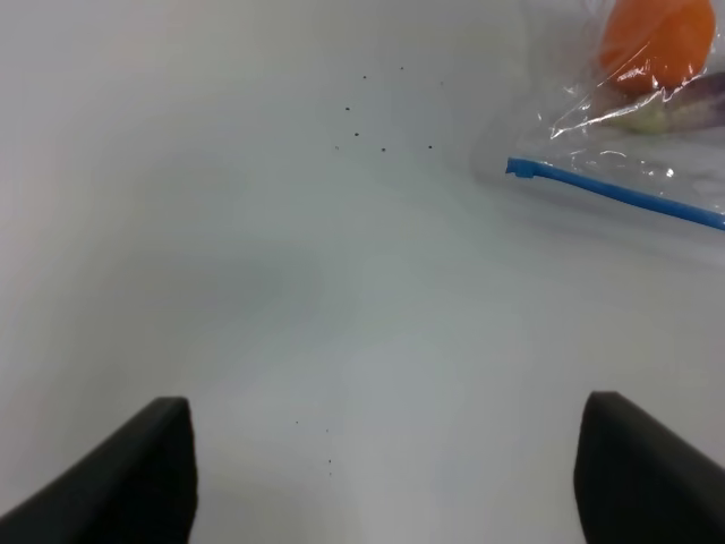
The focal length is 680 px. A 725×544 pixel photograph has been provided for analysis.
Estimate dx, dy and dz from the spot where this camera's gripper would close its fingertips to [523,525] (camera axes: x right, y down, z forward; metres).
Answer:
(0.070, 0.087, 0.201)

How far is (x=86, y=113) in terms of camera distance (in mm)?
488

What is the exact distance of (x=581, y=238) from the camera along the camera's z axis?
1.418ft

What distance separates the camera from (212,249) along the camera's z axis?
42.2 centimetres

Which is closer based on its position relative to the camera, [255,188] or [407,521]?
[407,521]

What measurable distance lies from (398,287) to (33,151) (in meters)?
0.27

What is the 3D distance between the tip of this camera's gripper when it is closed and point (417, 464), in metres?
0.23

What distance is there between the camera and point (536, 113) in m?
0.50

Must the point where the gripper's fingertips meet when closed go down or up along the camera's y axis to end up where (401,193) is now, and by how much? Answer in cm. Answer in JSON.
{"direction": "up", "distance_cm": 8.5}

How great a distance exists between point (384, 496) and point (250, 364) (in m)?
0.10

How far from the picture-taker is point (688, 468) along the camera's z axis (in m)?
0.09

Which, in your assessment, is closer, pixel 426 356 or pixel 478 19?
pixel 426 356

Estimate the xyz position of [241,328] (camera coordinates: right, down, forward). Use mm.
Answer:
(-72, 29, 389)

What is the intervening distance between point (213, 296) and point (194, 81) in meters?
0.19

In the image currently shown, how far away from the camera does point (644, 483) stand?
97 mm

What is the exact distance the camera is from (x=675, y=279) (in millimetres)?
414

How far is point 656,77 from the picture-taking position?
1.594 feet

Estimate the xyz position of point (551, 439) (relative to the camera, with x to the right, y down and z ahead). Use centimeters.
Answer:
(9.3, 8.3, 35.1)

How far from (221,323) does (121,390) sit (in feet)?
0.21

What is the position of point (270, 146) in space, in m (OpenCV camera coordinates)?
(-0.068, -0.089, 0.474)

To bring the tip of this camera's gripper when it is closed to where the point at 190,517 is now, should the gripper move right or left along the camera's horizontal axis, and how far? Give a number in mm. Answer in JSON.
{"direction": "left", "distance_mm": 35}

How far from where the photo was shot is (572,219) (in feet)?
1.45

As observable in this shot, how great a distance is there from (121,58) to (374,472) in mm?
369

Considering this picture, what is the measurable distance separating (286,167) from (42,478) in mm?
237

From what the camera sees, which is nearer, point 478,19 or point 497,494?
point 497,494
